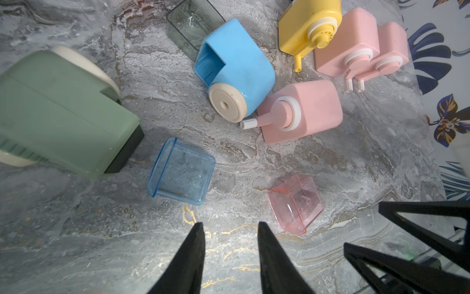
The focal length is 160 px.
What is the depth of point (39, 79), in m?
0.104
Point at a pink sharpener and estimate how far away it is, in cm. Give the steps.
Position in the image: (305, 112)
Opposite edges: (242, 126), (338, 98)
Size in pixels = sqrt((338 - 242)^2 + (126 - 98)^2) = 100 px
Physical size: about 11.1 cm
Depth = focal length * physical size / size in pixels = 160 * 11.1 / 100 = 17.8 cm
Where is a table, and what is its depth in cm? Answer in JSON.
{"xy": [356, 165], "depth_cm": 30.3}
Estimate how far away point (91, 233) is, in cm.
14.3
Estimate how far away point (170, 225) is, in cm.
16.8
